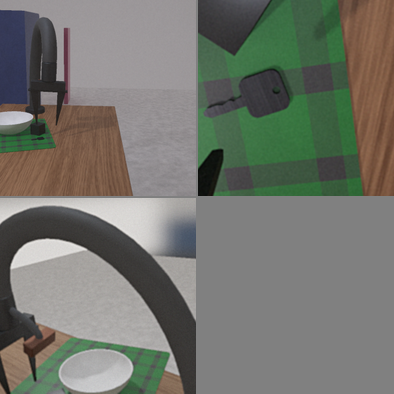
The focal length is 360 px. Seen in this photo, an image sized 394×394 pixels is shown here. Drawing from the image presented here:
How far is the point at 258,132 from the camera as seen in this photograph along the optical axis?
19.5 cm

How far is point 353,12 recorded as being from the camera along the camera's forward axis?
17.3cm

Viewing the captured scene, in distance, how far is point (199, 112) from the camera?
191mm

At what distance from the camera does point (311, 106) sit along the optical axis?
18.9 cm

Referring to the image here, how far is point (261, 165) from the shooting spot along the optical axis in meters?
0.202

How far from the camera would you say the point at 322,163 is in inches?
7.89
